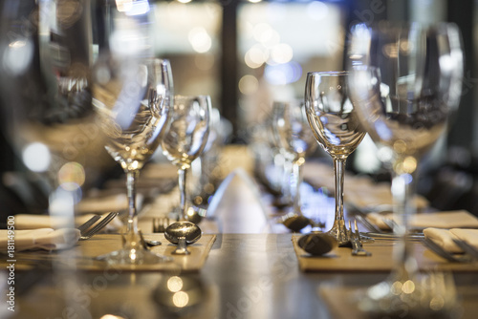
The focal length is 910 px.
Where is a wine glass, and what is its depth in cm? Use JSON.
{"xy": [334, 129], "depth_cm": 104.0}
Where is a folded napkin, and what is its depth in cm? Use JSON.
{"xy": [57, 222], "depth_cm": 117.3}
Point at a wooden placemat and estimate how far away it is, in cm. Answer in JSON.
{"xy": [113, 245], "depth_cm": 100.1}
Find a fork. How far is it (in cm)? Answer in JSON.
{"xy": [445, 252], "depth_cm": 93.6}
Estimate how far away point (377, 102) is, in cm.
82.4
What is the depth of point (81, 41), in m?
0.695
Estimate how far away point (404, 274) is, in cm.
79.0
